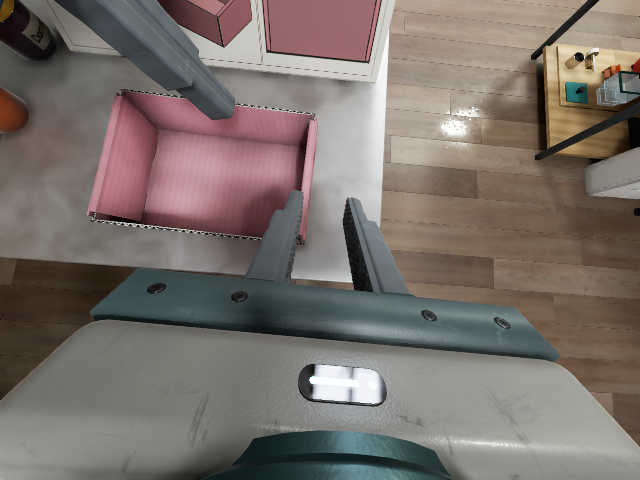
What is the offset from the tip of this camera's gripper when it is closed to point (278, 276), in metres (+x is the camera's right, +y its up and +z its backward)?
(-0.020, -0.043, 0.107)

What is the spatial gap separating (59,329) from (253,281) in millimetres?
1463

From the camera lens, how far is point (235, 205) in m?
0.312

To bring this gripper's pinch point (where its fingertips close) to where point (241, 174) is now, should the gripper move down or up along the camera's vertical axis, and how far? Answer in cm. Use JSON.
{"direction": "up", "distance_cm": 5.9}

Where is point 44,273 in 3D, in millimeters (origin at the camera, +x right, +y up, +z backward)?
(-1183, -144, -1032)

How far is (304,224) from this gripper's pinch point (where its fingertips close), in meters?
0.049

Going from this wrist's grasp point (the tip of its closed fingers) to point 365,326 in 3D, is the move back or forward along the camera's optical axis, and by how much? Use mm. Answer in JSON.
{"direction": "back", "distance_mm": 138}

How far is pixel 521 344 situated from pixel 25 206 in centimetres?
49.5

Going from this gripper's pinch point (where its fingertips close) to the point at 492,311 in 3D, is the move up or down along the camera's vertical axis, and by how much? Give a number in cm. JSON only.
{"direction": "down", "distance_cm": 5.2}

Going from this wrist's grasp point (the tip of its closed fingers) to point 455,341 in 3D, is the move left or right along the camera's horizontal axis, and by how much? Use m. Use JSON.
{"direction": "right", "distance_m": 0.035}

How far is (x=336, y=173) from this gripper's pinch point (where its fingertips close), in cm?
13.7

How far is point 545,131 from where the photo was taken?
1219 millimetres

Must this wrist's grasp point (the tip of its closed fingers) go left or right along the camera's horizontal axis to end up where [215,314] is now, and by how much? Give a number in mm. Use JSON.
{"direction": "left", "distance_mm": 31}

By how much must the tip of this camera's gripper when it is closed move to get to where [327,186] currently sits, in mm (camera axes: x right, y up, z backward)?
(7, 44, -118)

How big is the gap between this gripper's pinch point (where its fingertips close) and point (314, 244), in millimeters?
113

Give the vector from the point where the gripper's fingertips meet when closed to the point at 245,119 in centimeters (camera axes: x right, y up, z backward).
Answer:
(-9.1, 11.5, -7.8)

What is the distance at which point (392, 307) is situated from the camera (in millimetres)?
76

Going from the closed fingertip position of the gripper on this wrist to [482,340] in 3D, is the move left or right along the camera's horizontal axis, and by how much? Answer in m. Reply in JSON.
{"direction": "right", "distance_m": 0.043}

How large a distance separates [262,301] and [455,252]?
4.056 ft

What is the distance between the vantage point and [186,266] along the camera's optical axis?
303 millimetres
